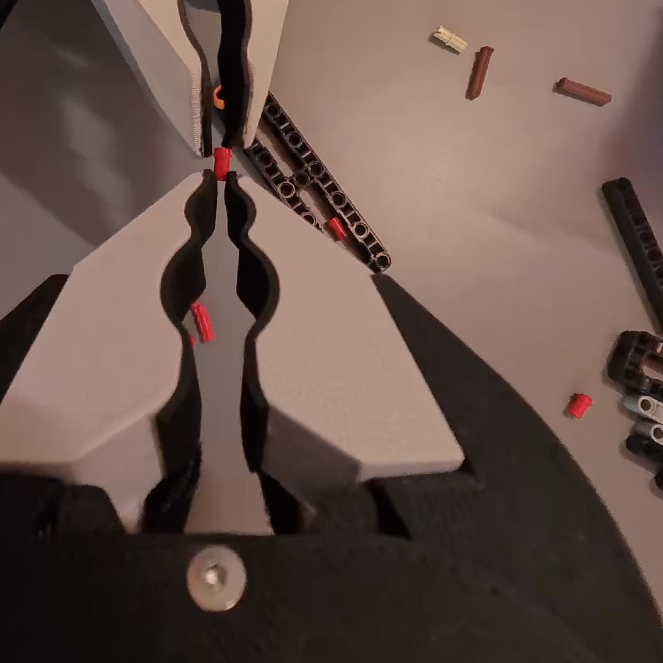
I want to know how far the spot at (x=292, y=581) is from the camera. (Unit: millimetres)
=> 55
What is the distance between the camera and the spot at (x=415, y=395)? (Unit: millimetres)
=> 80
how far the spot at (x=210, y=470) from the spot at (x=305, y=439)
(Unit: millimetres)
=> 159
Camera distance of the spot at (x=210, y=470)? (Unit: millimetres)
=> 218
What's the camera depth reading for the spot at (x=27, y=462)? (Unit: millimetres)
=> 61
